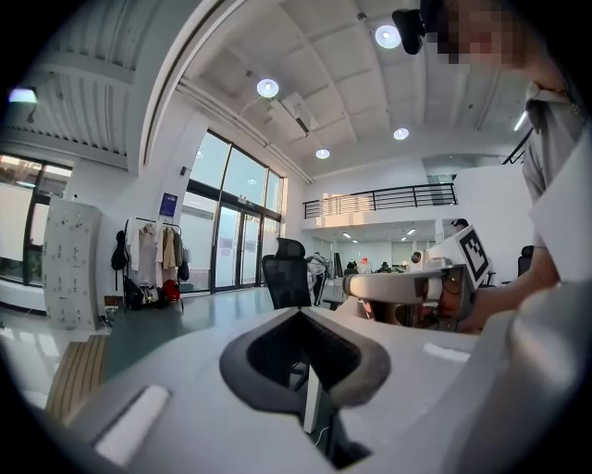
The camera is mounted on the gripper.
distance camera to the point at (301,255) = 48.9 inches
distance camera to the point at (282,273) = 40.5 inches
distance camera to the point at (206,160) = 117.8 inches
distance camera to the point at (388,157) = 172.6 inches
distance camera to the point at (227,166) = 138.0 inches
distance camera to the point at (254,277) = 170.5 inches
